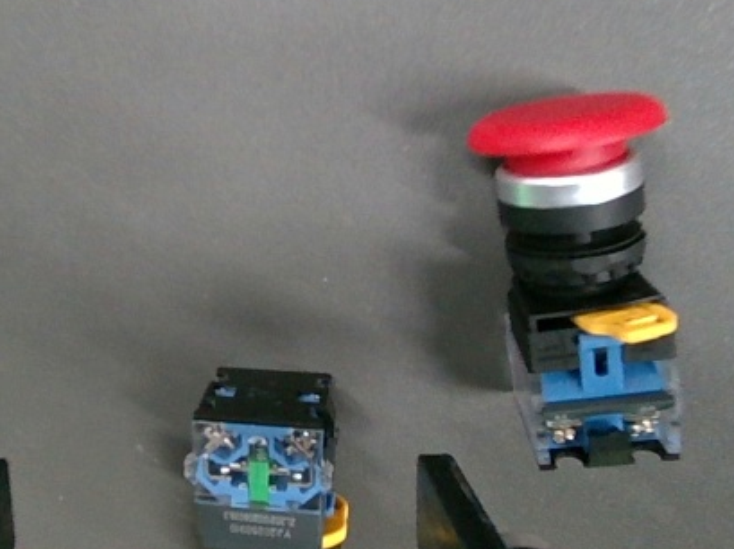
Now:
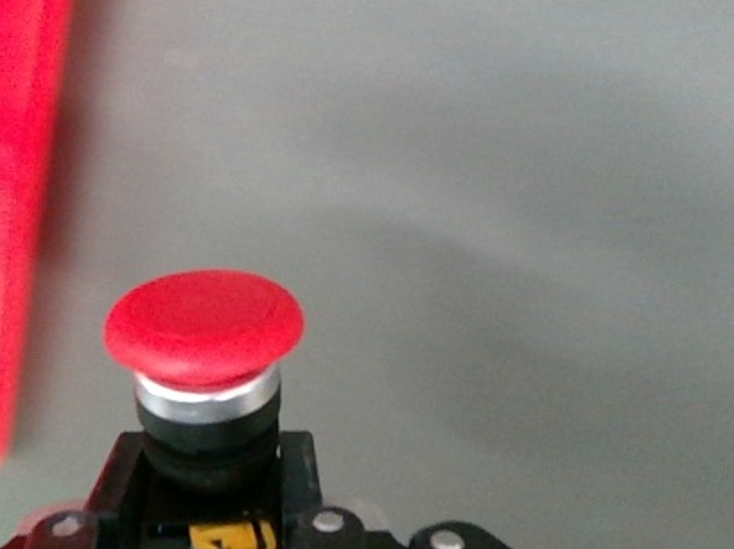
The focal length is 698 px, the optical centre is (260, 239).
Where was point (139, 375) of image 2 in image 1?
moved
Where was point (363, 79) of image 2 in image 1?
out of view
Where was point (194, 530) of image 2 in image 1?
moved
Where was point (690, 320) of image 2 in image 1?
[223, 61]
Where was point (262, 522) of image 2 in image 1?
moved
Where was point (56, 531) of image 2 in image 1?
on the gripper
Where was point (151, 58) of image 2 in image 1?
out of view
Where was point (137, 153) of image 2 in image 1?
out of view
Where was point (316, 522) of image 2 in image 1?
on the gripper
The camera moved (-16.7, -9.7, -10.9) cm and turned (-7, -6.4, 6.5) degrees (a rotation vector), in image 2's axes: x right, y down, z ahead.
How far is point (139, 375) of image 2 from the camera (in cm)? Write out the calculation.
In image 1: it moved, so can't triangulate
Depth by eye ≈ 13.1 cm
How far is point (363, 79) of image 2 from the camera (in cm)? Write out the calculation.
In image 1: out of view, so can't triangulate
Depth by eye ≈ 26.4 cm
